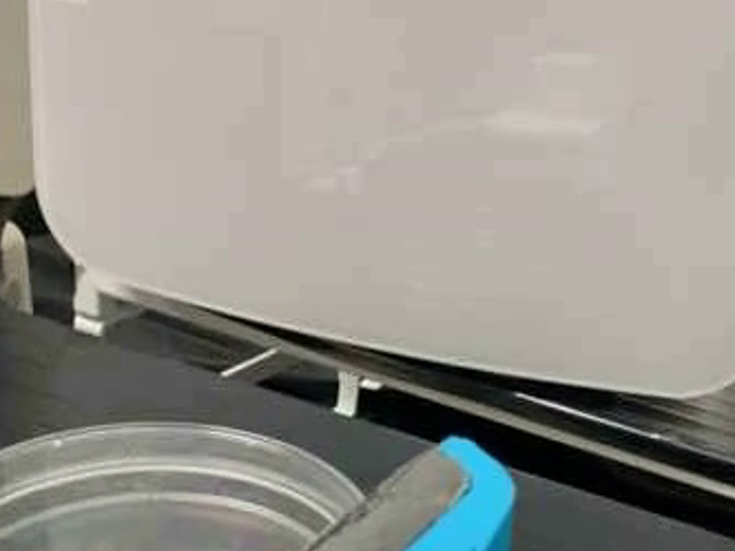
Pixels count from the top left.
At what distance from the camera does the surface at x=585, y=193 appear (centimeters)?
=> Approx. 31.0 cm
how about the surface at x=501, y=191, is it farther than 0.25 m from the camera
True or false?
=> True
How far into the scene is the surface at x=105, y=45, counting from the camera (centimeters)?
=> Approx. 34.8 cm
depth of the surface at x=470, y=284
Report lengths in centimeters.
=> Approx. 33.0 cm
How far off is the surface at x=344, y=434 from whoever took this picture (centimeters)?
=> Approx. 28.3 cm
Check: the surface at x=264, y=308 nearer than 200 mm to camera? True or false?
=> False
